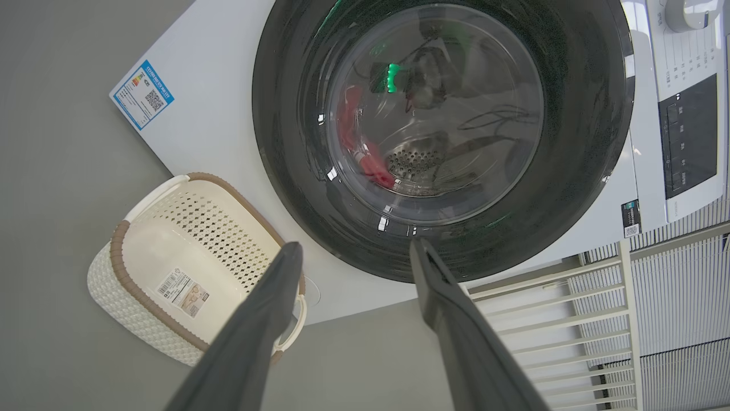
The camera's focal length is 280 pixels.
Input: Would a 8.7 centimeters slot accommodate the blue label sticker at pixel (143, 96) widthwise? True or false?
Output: True
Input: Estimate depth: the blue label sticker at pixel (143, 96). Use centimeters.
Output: Depth: 40.2 centimeters.
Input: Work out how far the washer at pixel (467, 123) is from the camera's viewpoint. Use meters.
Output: Looks like 0.395 meters.
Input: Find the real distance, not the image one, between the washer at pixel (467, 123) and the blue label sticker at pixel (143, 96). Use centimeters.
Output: Around 47.6 centimeters, point to point.
